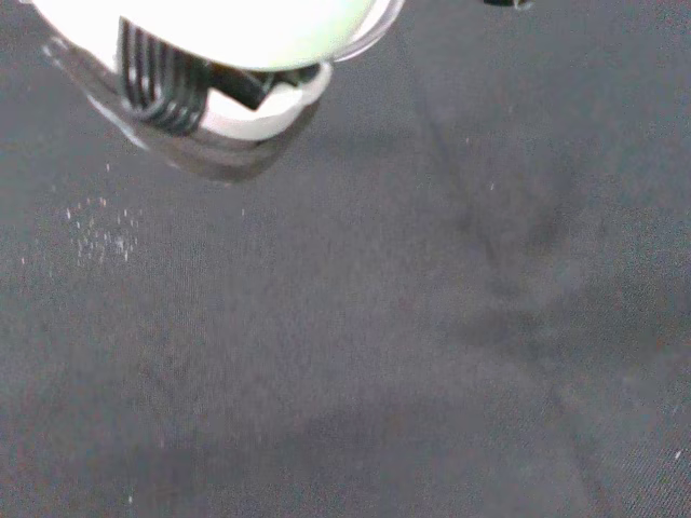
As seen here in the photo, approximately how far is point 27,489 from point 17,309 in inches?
2.88

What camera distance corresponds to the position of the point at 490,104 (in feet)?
0.968

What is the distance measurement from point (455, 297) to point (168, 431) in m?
0.104

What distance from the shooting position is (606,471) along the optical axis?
0.188 m

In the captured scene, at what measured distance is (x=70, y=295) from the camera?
0.249m

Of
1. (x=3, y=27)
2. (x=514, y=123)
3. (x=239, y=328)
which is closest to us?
(x=239, y=328)

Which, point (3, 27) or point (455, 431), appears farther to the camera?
point (3, 27)

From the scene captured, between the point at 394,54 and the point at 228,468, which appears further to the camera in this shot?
the point at 394,54

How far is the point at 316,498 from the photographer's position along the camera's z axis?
0.628ft

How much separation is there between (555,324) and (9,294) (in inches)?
7.88

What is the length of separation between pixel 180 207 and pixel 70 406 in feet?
0.299

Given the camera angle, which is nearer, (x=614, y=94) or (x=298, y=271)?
(x=298, y=271)

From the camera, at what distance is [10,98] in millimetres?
335

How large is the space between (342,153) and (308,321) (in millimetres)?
87

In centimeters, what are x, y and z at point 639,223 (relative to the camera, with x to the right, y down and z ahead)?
(10.6, -1.3, 24.3)

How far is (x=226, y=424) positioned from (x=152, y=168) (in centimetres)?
13.2

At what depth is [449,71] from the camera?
1.027 ft

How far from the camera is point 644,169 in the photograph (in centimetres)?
26.0

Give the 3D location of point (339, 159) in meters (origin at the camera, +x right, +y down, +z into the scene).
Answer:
(-0.004, -0.043, 0.282)

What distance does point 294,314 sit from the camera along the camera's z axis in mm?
233

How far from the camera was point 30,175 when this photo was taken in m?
0.295

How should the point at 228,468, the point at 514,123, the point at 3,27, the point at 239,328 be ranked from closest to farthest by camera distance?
the point at 228,468, the point at 239,328, the point at 514,123, the point at 3,27

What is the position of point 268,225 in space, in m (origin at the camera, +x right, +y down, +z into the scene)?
(-0.032, -0.014, 0.262)
